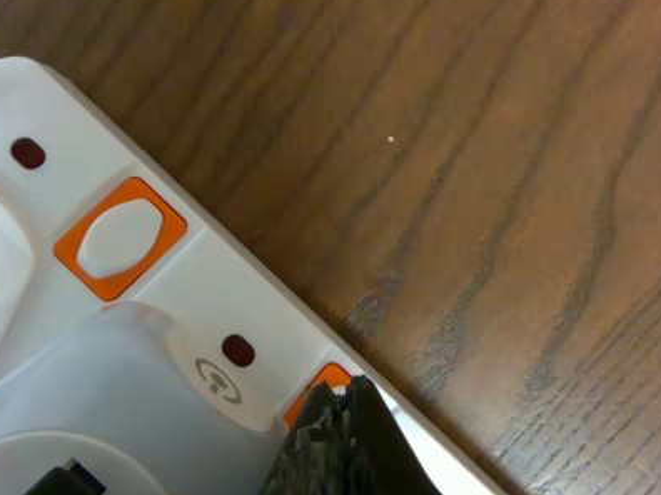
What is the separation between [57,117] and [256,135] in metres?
0.04

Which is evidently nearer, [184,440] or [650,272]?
[184,440]

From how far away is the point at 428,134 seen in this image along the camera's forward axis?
0.415 feet

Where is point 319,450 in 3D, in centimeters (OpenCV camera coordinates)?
(-0.1, 2.6, 7.1)

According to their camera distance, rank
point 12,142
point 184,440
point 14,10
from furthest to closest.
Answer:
1. point 14,10
2. point 12,142
3. point 184,440

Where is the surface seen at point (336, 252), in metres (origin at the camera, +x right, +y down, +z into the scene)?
(0.001, 0.001, 0.127)

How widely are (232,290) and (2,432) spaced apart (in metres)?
0.05

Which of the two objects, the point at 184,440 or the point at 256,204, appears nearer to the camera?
the point at 184,440

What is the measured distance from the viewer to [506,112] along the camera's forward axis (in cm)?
12.7

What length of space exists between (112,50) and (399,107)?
67 mm

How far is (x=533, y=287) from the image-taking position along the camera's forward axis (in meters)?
0.13

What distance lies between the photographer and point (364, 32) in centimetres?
12.4

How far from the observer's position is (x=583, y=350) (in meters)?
0.13

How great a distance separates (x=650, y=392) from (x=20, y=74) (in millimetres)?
157

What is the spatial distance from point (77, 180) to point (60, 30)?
0.145 ft

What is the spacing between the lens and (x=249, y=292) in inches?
4.23

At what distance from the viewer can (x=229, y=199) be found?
0.12m

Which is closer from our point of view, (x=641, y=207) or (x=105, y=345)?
(x=105, y=345)

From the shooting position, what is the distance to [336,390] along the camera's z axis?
105mm

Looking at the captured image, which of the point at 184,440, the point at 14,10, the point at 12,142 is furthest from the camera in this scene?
the point at 14,10

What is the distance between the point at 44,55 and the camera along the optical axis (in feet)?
0.40

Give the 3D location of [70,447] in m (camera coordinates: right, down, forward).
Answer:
(-0.033, 0.025, 0.068)

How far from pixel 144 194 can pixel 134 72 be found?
0.116 ft
